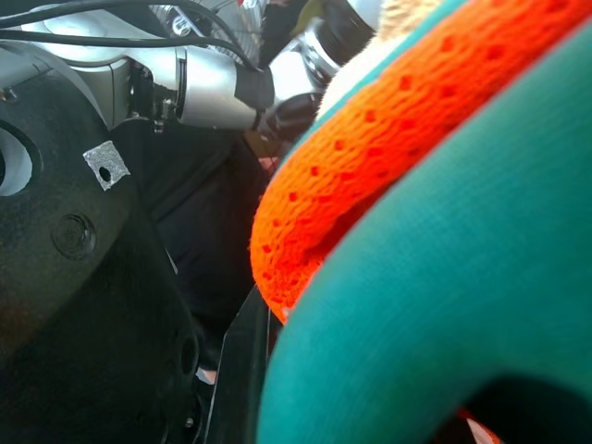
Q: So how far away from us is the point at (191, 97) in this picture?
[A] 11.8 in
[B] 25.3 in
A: [A] 11.8 in
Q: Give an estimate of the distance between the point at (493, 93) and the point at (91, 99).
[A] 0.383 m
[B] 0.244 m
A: [B] 0.244 m
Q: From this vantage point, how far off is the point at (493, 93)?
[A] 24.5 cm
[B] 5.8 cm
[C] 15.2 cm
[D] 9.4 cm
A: [B] 5.8 cm
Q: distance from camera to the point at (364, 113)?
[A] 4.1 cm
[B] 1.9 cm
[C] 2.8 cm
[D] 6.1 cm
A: [D] 6.1 cm
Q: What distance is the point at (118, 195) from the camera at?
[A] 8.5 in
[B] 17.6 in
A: [A] 8.5 in
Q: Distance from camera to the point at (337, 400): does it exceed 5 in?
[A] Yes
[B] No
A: [B] No
